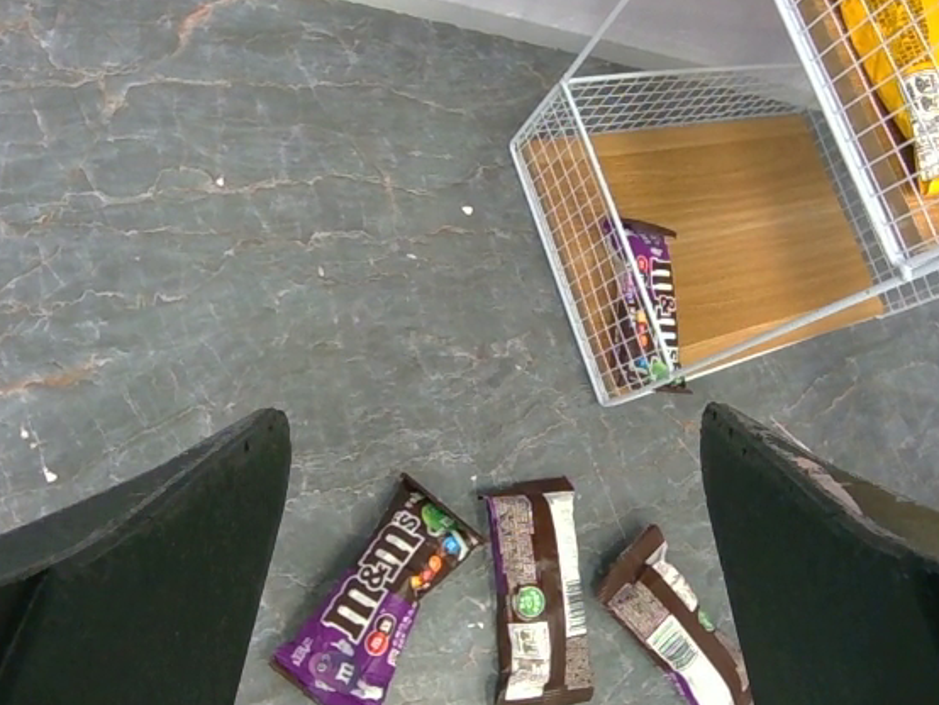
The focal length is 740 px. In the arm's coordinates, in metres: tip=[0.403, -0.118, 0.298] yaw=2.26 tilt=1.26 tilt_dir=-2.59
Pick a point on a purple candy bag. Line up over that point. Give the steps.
Purple candy bag: pixel (338, 660)
Spot straight below the gripper: (297, 536)
Offset right in the image ≈ 0.021 m
Offset up in the image ≈ -0.061 m
Image right, in the arm's axes = (cos(yaw), sin(yaw)) = (cos(2.26), sin(2.26)) = (-0.636, 0.772)
Image up, in the arm's axes = (-sin(yaw), cos(yaw)) = (-0.772, -0.636)
Move = offset right × image right + offset up × image up = 0.021 × (-0.636, 0.772) + (-0.061) × (-0.772, -0.636) = (0.034, 0.055) m
Goal = tip + move = (0.403, -0.118) + (0.034, 0.055) = (0.437, -0.063) m
Length of the move = √(0.034² + 0.055²) = 0.065 m
Lined up before the move (within 0.02 m)? 0.065 ≥ 0.02, so no
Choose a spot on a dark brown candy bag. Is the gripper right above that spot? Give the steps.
Dark brown candy bag: pixel (546, 682)
Spot straight below the gripper: (297, 536)
Offset right in the image ≈ 0.142 m
Offset up in the image ≈ -0.078 m
Image right, in the arm's axes = (cos(yaw), sin(yaw)) = (cos(2.26), sin(2.26)) = (-0.636, 0.772)
Image up, in the arm's axes = (-sin(yaw), cos(yaw)) = (-0.772, -0.636)
Move = offset right × image right + offset up × image up = 0.142 × (-0.636, 0.772) + (-0.078) × (-0.772, -0.636) = (-0.030, 0.159) m
Goal = tip + move = (0.403, -0.118) + (-0.030, 0.159) = (0.373, 0.041) m
Length of the move = √((-0.030)² + 0.159²) = 0.162 m
Lined up (within 0.02 m)? 0.162 ≥ 0.02, so no
